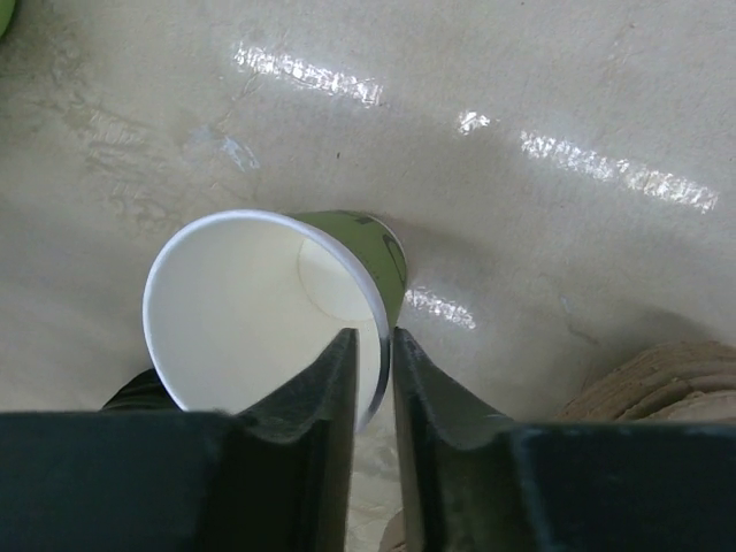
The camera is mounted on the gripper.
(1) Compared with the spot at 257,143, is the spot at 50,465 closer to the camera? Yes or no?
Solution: Yes.
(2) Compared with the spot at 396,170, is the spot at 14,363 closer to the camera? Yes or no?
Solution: No.
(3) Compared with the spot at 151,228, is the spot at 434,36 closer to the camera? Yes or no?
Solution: Yes.
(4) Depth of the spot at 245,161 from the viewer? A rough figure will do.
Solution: 25cm.
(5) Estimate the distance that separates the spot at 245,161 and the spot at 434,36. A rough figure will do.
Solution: 12cm.
